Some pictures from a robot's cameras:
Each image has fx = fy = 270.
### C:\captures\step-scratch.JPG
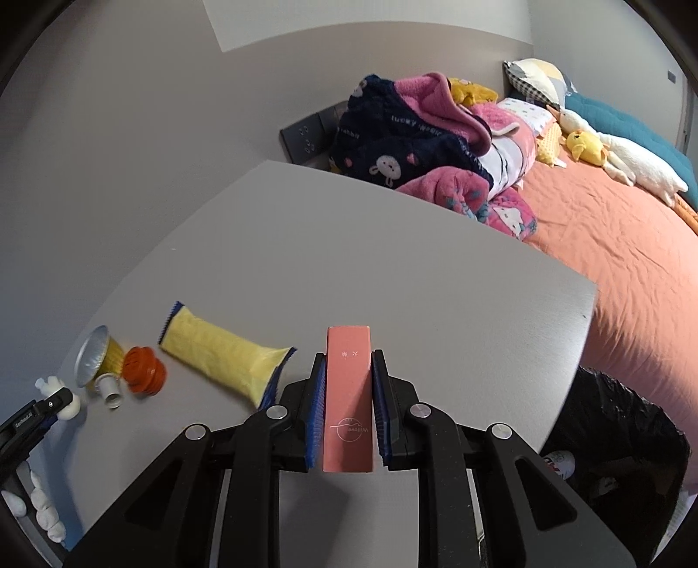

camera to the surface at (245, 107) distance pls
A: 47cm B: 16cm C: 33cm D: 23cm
C

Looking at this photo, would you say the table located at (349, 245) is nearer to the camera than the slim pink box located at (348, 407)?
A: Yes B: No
B

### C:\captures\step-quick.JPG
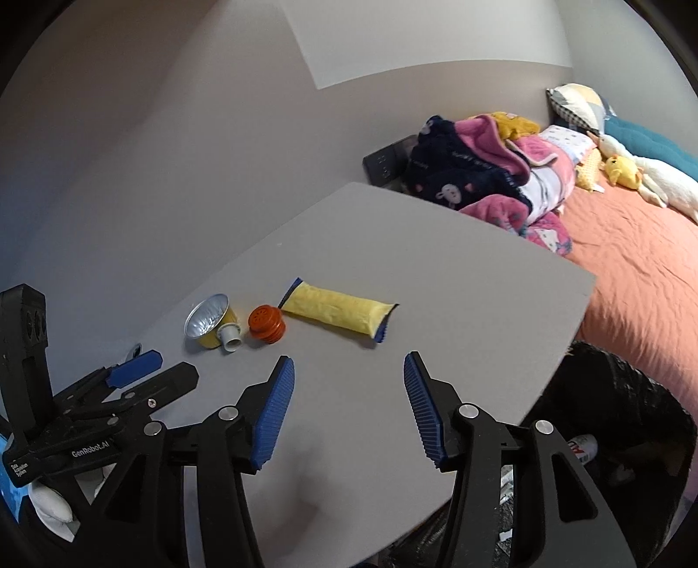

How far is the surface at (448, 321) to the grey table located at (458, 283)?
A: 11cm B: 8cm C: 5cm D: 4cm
C

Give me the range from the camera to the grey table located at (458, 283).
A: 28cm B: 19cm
A

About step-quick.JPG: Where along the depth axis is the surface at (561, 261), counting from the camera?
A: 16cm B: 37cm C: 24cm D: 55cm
C

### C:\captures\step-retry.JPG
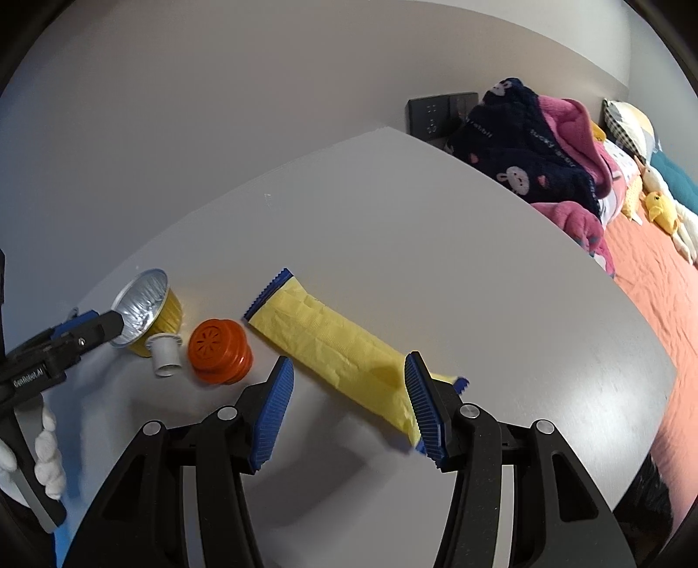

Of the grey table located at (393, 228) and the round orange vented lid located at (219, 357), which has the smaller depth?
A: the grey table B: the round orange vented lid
B

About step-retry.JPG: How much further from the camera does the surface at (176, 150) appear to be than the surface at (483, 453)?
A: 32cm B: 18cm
B

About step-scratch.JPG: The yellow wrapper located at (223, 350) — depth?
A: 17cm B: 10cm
A

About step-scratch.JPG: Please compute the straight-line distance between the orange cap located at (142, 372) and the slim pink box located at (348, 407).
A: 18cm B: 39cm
A

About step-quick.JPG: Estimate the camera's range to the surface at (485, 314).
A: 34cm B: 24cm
B

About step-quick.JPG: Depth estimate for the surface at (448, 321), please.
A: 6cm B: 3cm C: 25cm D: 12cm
C

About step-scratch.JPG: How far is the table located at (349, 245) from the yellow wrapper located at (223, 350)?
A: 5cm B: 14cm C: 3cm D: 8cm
B

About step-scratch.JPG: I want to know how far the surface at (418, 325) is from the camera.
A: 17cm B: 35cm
A

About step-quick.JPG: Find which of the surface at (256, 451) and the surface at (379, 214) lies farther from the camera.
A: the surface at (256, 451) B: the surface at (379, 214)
B

